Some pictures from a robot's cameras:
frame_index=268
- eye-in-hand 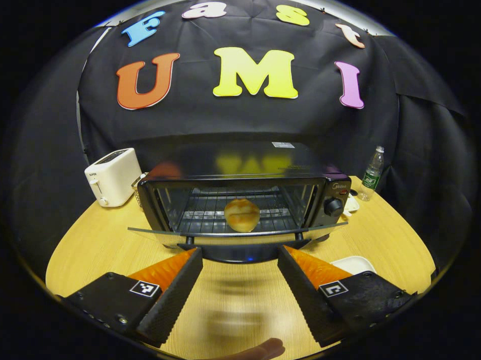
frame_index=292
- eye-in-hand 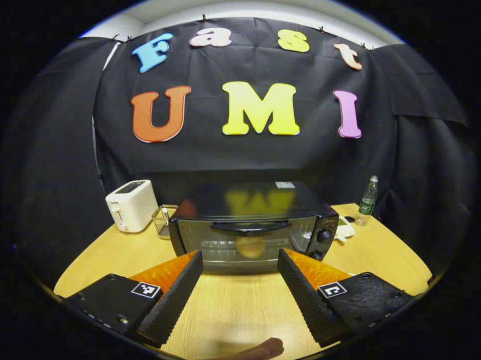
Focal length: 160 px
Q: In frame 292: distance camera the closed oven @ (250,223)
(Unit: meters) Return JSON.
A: {"value_m": 0.264}
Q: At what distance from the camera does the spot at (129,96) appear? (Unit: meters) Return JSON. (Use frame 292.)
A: {"value_m": 0.573}
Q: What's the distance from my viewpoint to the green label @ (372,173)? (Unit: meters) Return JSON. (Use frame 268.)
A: {"value_m": 0.389}
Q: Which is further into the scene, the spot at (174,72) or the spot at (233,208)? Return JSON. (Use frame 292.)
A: {"value": "spot at (174,72)"}
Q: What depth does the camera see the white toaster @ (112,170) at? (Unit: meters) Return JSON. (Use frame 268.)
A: {"value_m": 0.378}
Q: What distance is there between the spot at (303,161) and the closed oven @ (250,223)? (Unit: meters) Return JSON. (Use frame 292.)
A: {"value_m": 0.529}
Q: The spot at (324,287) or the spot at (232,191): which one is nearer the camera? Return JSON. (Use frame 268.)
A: {"value": "spot at (324,287)"}
